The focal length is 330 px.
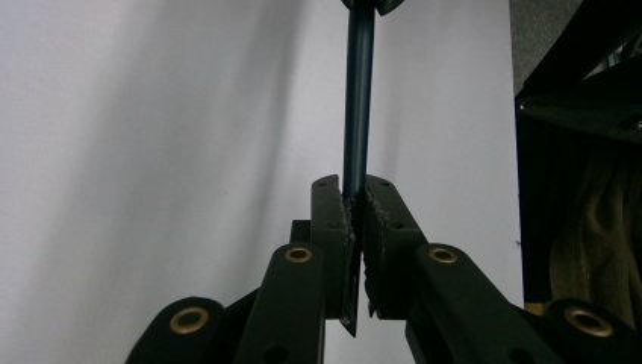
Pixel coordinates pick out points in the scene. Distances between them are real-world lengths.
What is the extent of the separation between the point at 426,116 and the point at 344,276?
13.1 cm

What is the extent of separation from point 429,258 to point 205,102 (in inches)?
5.62

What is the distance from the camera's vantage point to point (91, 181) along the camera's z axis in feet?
0.50

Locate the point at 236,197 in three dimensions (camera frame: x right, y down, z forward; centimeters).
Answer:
(-4.0, 0.7, 15.7)

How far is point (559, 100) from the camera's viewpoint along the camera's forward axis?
1.100ft

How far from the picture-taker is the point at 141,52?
0.17 m

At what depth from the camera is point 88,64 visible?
0.554 ft

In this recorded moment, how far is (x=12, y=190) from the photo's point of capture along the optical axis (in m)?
0.15

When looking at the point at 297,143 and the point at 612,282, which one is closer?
the point at 297,143

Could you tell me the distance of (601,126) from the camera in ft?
0.88

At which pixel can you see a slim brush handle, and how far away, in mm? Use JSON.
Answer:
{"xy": [358, 97], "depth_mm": 86}

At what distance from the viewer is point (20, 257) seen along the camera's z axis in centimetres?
13.9

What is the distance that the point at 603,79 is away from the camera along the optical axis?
32.4 cm

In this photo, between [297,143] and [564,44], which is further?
[564,44]

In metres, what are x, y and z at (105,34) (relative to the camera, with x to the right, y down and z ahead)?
(-0.116, -0.080, 0.175)

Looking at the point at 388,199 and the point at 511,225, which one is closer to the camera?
the point at 388,199

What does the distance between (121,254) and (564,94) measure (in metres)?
0.42

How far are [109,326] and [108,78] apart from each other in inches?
4.73
